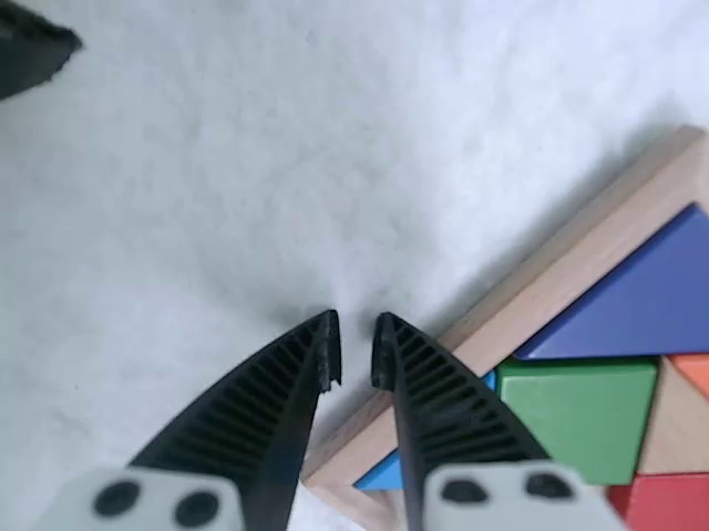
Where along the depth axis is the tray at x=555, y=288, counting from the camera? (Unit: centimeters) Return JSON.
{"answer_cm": 11.7}
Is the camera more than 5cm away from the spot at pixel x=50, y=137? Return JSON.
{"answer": true}
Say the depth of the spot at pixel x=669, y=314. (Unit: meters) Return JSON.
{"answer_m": 0.118}
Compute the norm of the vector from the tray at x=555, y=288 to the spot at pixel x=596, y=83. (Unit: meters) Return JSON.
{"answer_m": 0.047}
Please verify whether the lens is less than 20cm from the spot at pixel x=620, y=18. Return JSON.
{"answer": true}
